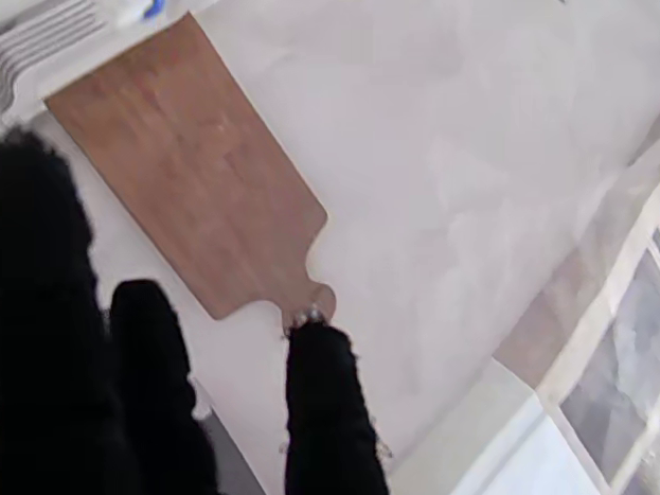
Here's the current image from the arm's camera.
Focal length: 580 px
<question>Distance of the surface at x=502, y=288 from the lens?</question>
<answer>The camera is 27.9in from the surface at x=502, y=288.</answer>
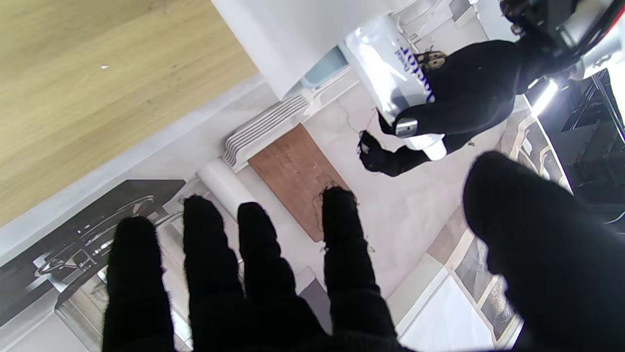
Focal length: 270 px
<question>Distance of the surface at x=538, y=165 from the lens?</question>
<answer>The camera is 39.3in from the surface at x=538, y=165.</answer>
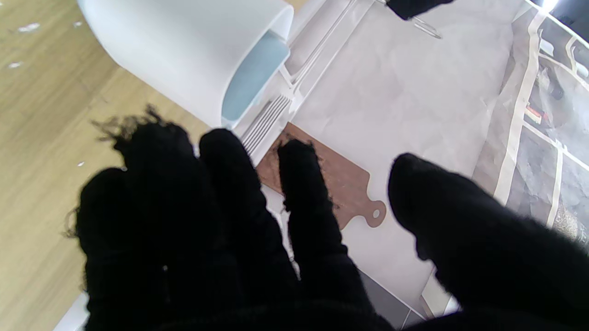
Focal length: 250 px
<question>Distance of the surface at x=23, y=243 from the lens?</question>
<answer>The camera is 9.2in from the surface at x=23, y=243.</answer>
